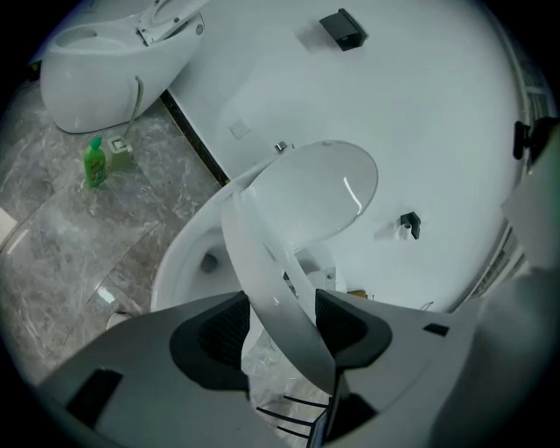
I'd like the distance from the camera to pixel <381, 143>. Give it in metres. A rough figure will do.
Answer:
0.50 metres.
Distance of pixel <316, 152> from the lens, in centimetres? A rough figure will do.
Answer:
Around 35 centimetres.
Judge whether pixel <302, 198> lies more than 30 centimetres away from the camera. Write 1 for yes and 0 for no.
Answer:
1
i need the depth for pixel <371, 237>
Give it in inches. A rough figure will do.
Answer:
Roughly 32 inches.
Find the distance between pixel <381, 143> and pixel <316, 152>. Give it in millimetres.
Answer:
It comes to 457 millimetres.
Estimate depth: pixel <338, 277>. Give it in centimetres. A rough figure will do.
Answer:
Depth: 85 centimetres.
